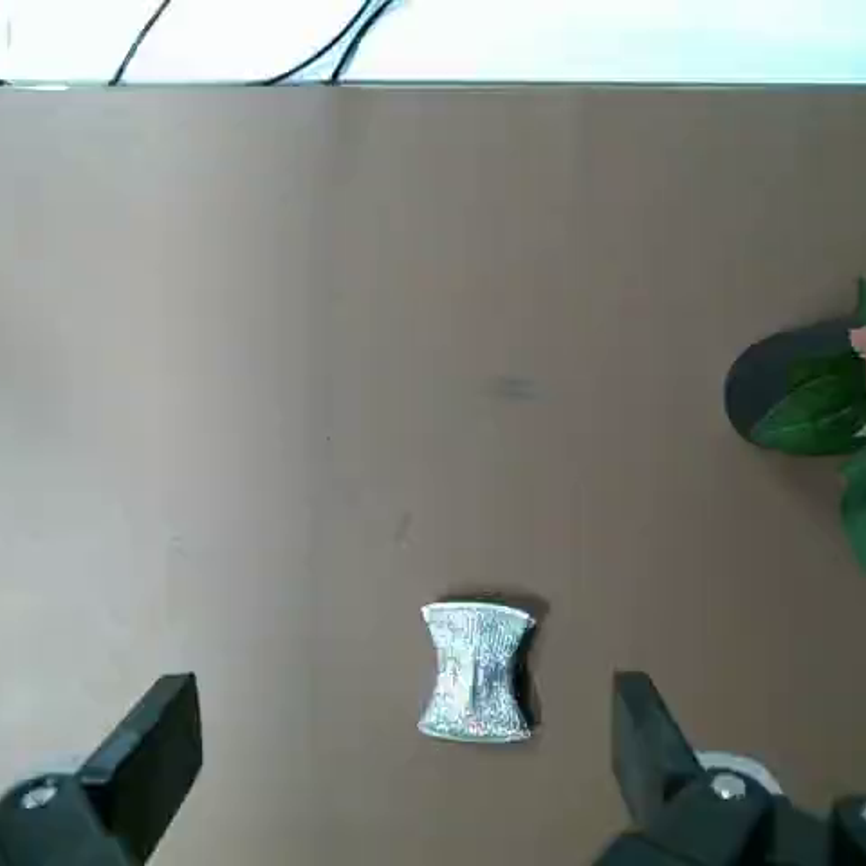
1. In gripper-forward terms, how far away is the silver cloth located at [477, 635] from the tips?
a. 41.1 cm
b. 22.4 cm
a
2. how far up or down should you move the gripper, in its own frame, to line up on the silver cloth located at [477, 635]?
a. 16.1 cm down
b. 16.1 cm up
a
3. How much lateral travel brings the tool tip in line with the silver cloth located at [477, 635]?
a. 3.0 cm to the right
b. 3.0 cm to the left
a
